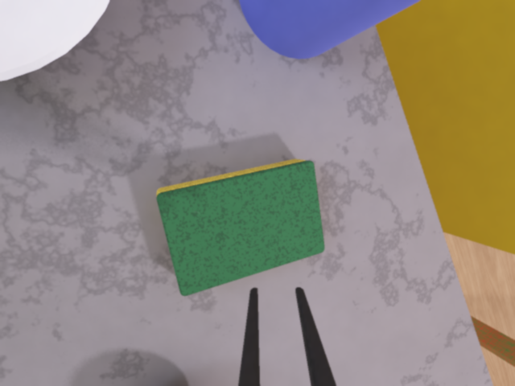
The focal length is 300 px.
Question: The gripper must shift which way to line up with the sponge, left or right?
Answer: left

Question: How far vertically does the sponge sit from the gripper's forward line, in the gripper's own frame in cm?
Answer: up 0.6 cm

Question: Is the surface at 67,277 within a radius of 21 cm around the gripper fingertips? Write 1 for yes and 0 for no.
Answer: 1

Question: How far is the surface at 368,375 from me, looking through this camera in cm?
Answer: about 26.2 cm

Question: Forward gap along the tool axis between gripper tips and the sponge in cm?
Answer: about 4.9 cm

Question: Forward gap along the tool axis between gripper tips and the surface at 335,347 in cm?
Answer: about 6.4 cm

